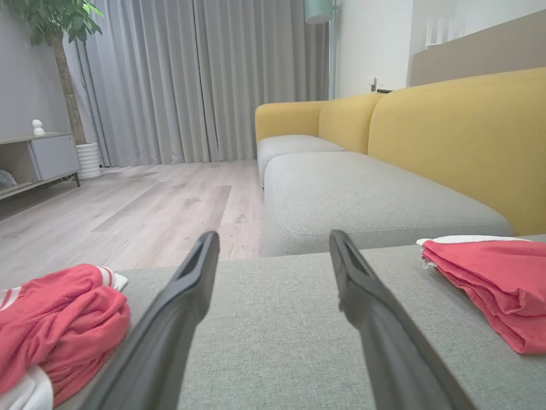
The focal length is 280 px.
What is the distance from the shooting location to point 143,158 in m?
3.61

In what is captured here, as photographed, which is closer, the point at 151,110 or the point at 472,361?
the point at 472,361

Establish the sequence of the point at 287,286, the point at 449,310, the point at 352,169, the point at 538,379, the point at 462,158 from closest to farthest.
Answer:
the point at 538,379 < the point at 449,310 < the point at 287,286 < the point at 462,158 < the point at 352,169

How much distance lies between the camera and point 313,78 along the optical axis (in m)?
3.52

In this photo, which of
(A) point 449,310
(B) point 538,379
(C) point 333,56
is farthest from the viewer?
(C) point 333,56

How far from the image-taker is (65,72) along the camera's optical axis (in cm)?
266.0

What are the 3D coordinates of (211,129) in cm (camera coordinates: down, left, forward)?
(-96.0, 78.6, 358.9)

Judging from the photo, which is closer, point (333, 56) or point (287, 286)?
point (287, 286)

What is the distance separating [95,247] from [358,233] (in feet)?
4.26

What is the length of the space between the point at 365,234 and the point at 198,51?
3499 mm

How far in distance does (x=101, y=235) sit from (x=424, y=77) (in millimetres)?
2011

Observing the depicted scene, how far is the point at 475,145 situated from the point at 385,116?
0.67 meters

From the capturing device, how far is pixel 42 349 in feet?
0.64

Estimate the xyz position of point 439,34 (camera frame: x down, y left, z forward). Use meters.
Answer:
(-1.006, -0.981, 1.636)

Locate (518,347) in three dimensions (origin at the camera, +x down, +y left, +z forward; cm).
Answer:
(11.9, -20.7, 21.9)

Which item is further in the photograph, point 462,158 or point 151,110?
point 151,110

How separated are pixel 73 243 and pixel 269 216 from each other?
1.18 metres

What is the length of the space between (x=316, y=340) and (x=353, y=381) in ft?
0.16

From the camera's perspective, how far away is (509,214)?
694mm

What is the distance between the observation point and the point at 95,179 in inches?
115.65

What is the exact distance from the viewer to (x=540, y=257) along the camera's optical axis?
27.1 cm

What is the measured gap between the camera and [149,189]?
2370 millimetres

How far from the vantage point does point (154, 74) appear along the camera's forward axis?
3.37 metres
